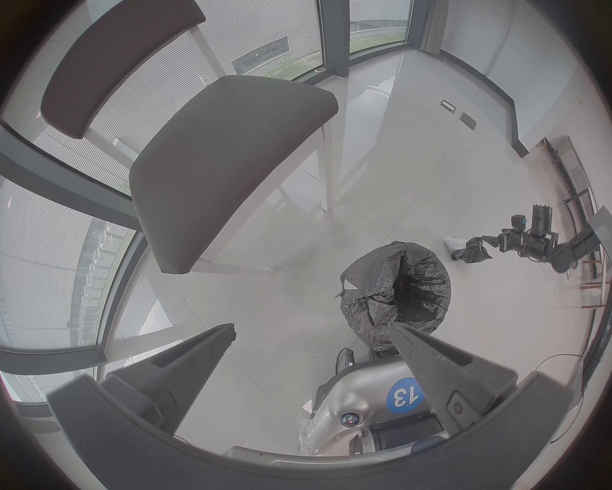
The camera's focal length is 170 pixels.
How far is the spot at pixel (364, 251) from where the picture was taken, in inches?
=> Close to 23.2 in.
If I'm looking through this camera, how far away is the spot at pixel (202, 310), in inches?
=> Estimated at 24.3 in.
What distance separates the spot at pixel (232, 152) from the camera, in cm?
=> Its depth is about 19.0 cm.
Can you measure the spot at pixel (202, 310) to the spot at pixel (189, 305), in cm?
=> The distance is about 7.9 cm.
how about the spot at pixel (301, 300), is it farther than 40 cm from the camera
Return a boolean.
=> true
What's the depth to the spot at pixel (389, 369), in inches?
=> Around 12.1 in.
